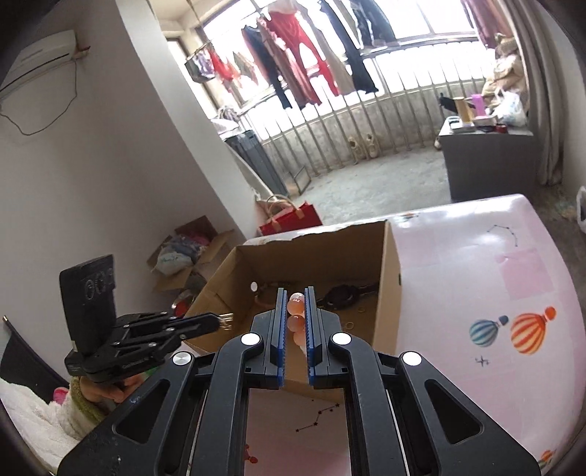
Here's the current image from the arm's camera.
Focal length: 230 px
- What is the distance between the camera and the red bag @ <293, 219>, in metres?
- approximately 1.232 m
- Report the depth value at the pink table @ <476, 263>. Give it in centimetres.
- approximately 24.2 cm
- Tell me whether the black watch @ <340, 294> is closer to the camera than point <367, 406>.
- no
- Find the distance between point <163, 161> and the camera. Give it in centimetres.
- approximately 95.6 cm
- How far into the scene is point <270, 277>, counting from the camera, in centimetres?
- approximately 38.5 cm
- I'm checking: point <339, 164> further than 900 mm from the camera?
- yes
